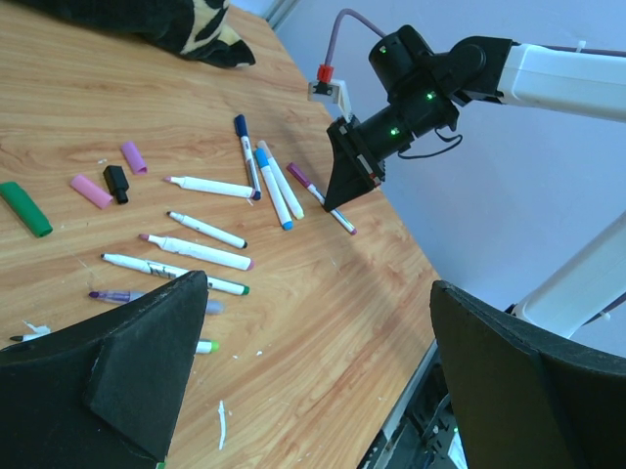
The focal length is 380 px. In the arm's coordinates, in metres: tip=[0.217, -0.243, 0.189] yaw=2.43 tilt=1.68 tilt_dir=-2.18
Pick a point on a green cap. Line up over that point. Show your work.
Green cap: at (12, 192)
Where the gripper would land: (129, 422)
Gap right in the picture ≈ -0.134 m
Gap up in the picture ≈ 0.108 m
Picture right, in the arm's axes = (cos(yaw), sin(yaw)) = (cos(2.43), sin(2.43)) = (-0.757, 0.653)
Picture up, in the arm's axes = (-sin(yaw), cos(yaw)) = (-0.653, -0.757)
Move = gap right × picture right + gap up × picture up = -0.134 × (-0.757, 0.653) + 0.108 × (-0.653, -0.757) = (0.031, -0.169) m
New position = tip + move = (0.217, -0.243) + (0.031, -0.169) = (0.248, -0.412) m
Distance to move = √(0.031² + (-0.169)²) = 0.172 m
Lined up already (within 0.02 m)? 0.172 ≥ 0.02, so no
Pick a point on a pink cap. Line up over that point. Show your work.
Pink cap: at (92, 192)
Where the gripper would land: (129, 422)
Gap right in the picture ≈ -0.097 m
Gap up in the picture ≈ 0.145 m
Picture right, in the arm's axes = (cos(yaw), sin(yaw)) = (cos(2.43), sin(2.43)) = (-0.757, 0.653)
Picture up, in the arm's axes = (-sin(yaw), cos(yaw)) = (-0.653, -0.757)
Move = gap right × picture right + gap up × picture up = -0.097 × (-0.757, 0.653) + 0.145 × (-0.653, -0.757) = (-0.021, -0.173) m
New position = tip + move = (0.217, -0.243) + (-0.021, -0.173) = (0.196, -0.416) m
Distance to move = √((-0.021)² + (-0.173)²) = 0.174 m
Lined up already (within 0.02 m)? 0.174 ≥ 0.02, so no
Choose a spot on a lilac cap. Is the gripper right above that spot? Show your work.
Lilac cap: at (291, 166)
Where the gripper would land: (129, 422)
Gap right in the picture ≈ 0.082 m
Gap up in the picture ≈ 0.378 m
Picture right, in the arm's axes = (cos(yaw), sin(yaw)) = (cos(2.43), sin(2.43)) = (-0.757, 0.653)
Picture up, in the arm's axes = (-sin(yaw), cos(yaw)) = (-0.653, -0.757)
Move = gap right × picture right + gap up × picture up = 0.082 × (-0.757, 0.653) + 0.378 × (-0.653, -0.757) = (-0.309, -0.233) m
New position = tip + move = (0.217, -0.243) + (-0.309, -0.233) = (-0.092, -0.476) m
Distance to move = √((-0.309)² + (-0.233)²) = 0.387 m
Lined up (within 0.02 m)? 0.387 ≥ 0.02, so no
